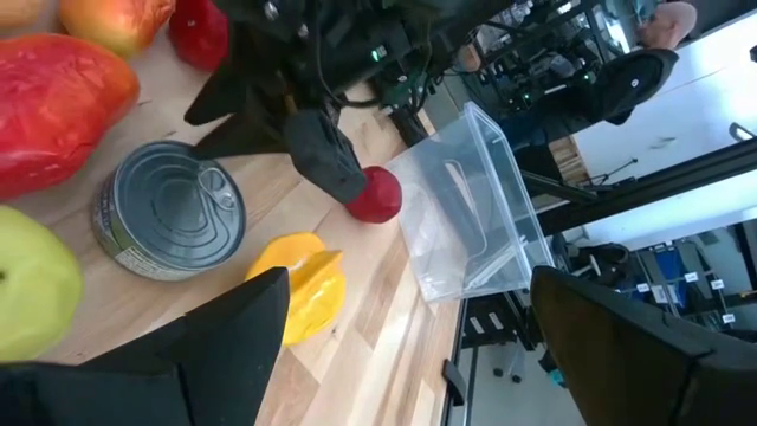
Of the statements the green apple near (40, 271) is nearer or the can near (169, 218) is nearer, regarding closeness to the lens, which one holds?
The green apple is nearer
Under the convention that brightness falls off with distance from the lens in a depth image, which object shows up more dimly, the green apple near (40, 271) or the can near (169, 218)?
The can
